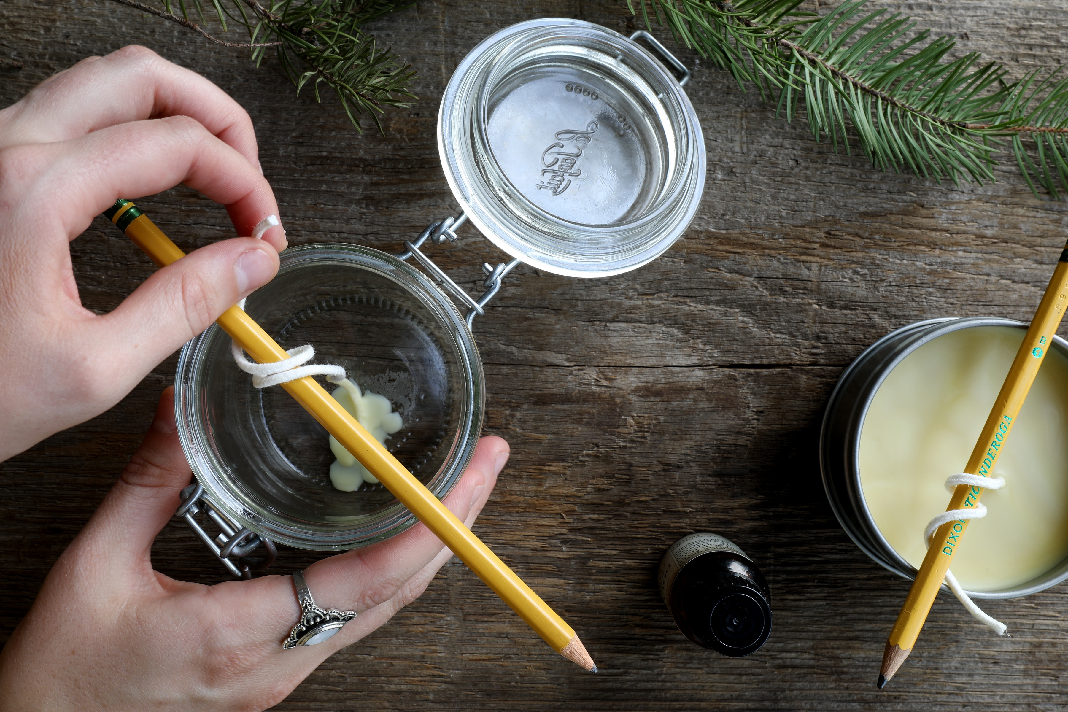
**Question:** Confirm or deny: the bottle cap is wider than 4 cm. True or false?
**Answer:** false

**Question:** Confirm or deny: the small dark glass bottle at (x=716, y=594) is wider than 6 cm. True or false?
**Answer:** false

**Question:** Confirm or deny: the open glass jar at (x=398, y=327) is wider than 5 cm. True or false?
**Answer:** true

**Question:** Confirm or deny: the glass jar lid is wider than 20 cm. True or false?
**Answer:** false

**Question:** Confirm or deny: the metal wire clasp at (x=446, y=281) is wider than 1 cm. True or false?
**Answer:** true

